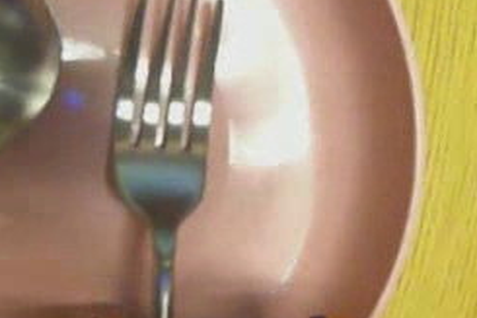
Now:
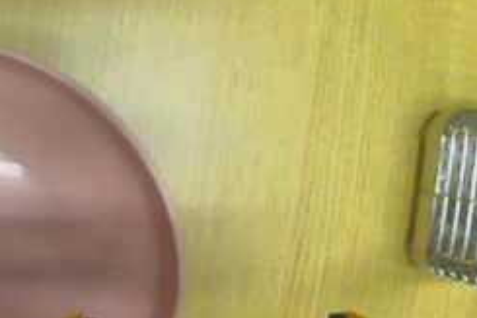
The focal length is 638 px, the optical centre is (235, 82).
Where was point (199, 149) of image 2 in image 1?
[407, 5]
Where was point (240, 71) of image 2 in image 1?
out of view
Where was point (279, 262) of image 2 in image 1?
out of view
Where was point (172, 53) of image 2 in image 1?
out of view
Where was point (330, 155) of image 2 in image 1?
out of view
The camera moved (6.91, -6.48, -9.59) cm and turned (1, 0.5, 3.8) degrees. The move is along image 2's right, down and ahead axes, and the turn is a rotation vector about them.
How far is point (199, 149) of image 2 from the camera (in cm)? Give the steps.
Match in image 1: (407, 5)
Lens distortion: too large to triangulate
Estimated depth: about 29.9 cm
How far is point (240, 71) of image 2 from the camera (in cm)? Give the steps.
Match in image 1: out of view, so can't triangulate
Estimated depth: about 30.9 cm
